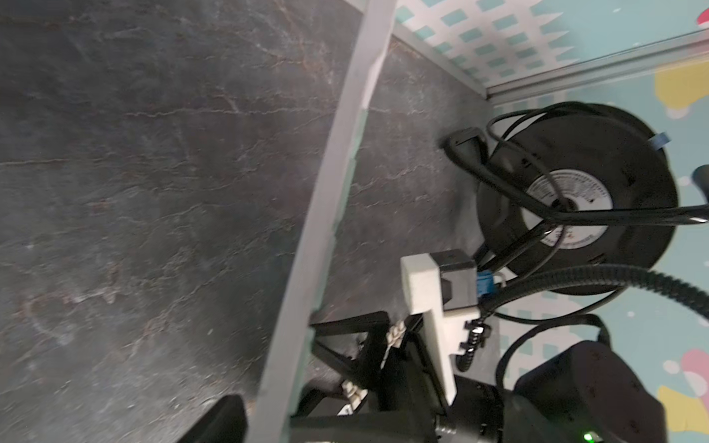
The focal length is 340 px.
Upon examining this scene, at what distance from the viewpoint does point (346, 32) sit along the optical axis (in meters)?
0.346

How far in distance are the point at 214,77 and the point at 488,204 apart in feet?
1.297

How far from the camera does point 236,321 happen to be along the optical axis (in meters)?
0.247

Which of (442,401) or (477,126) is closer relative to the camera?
(442,401)

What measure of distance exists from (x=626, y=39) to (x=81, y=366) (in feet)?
2.486

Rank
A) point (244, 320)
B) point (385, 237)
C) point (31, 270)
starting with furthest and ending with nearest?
point (385, 237) → point (244, 320) → point (31, 270)

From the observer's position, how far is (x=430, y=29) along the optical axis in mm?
483

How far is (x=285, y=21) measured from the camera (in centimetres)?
28.8

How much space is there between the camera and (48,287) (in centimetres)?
17.4

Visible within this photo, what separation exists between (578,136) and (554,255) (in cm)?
15.7

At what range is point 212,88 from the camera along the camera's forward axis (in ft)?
0.781

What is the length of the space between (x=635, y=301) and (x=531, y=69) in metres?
0.445

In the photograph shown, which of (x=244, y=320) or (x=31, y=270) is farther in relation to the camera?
(x=244, y=320)

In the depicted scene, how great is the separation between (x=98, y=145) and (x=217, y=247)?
3.37 inches

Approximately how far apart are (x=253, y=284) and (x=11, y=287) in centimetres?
12.7

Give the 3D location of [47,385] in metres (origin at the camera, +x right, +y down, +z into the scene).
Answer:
(-0.151, 0.076, 0.172)

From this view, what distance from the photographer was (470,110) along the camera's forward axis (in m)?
0.591

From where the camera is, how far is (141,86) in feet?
0.672

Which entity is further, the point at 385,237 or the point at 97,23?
the point at 385,237

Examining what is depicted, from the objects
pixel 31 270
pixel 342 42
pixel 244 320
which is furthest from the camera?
pixel 342 42

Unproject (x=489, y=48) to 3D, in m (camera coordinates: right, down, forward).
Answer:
(0.223, -0.264, 0.542)

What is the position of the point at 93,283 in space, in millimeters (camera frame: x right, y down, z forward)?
(-139, 31, 186)

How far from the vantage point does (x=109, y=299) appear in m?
0.192
